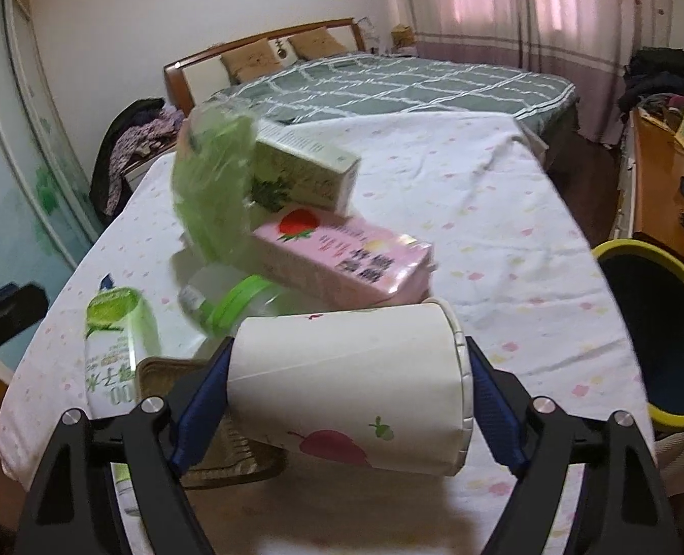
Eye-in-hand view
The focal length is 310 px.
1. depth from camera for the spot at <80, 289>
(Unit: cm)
29.2 cm.
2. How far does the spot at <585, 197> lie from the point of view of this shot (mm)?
1489 mm.
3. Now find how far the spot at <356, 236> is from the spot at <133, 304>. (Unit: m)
0.160 m.
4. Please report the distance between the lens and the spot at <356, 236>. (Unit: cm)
20.4 cm.
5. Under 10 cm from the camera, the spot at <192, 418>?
Yes.
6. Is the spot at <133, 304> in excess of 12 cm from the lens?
Yes.
